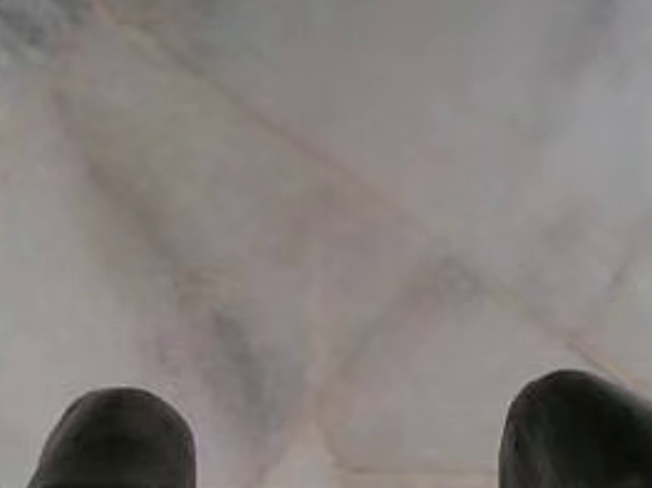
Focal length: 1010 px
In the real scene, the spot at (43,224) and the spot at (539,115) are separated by 34 cm, point to point.
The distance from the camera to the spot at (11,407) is 67 cm.
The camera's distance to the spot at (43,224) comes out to 70 cm.
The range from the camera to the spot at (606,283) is 66 cm.
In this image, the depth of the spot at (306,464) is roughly 65 cm.
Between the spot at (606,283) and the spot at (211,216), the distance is 26 cm.
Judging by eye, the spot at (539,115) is 69 cm from the camera.
